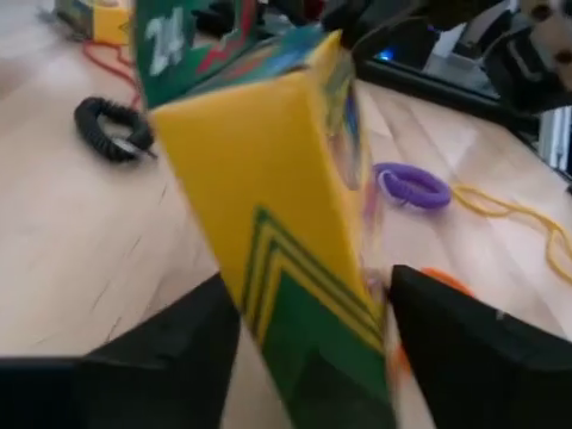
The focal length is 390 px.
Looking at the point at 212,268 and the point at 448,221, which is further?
the point at 448,221

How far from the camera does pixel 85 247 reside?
139 mm

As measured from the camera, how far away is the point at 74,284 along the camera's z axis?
0.412ft

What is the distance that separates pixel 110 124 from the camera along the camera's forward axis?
21.2cm

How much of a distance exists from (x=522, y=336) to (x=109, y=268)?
0.124 m

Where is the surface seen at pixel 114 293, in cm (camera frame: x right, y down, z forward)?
(-5.7, 2.6, 12.7)

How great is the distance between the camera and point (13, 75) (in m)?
0.228

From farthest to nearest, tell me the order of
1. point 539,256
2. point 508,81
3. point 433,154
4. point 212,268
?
1. point 433,154
2. point 539,256
3. point 508,81
4. point 212,268

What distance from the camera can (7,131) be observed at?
7.16 inches

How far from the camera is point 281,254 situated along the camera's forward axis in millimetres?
69

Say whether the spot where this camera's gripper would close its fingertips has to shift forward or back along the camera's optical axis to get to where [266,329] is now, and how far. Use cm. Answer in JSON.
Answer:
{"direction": "back", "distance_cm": 3.3}

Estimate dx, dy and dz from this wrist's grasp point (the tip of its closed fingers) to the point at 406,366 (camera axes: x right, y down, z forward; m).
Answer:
(0.034, 0.034, 0.028)

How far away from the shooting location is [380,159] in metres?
0.287

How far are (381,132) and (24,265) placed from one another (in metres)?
0.284

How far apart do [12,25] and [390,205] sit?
0.308 m

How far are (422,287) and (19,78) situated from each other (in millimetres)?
255

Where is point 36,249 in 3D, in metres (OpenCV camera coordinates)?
(-0.086, 0.012, 0.132)

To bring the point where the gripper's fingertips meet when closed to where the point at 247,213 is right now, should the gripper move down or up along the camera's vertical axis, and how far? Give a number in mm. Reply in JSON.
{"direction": "up", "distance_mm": 20}

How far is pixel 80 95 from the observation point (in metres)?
0.230

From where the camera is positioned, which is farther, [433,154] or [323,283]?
[433,154]

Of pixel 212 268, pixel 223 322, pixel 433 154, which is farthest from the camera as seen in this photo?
pixel 433 154

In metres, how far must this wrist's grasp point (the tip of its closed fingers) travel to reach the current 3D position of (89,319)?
0.071

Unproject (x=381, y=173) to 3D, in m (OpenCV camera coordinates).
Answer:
(0.061, -0.026, 0.246)

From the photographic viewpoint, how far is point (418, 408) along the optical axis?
125 millimetres

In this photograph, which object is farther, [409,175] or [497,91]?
[409,175]

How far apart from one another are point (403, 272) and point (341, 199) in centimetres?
4.2

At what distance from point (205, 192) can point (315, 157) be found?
1.9 cm
